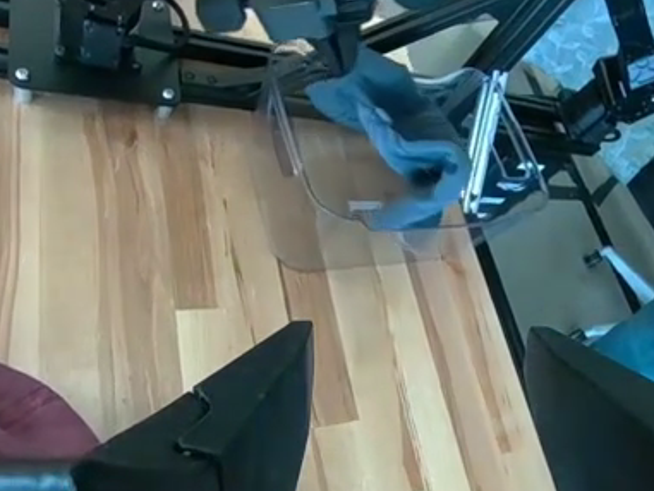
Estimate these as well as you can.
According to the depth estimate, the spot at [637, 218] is 227.5 cm from the camera.
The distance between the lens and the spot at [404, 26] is 49.5 cm.
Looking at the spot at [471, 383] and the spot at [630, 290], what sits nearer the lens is the spot at [471, 383].
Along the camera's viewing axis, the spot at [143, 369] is 39.7 cm out.
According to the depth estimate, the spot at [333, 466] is 41.6 cm from the camera.
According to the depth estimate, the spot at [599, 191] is 233.3 cm from the camera.
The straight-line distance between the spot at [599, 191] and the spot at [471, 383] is 215.0 cm.
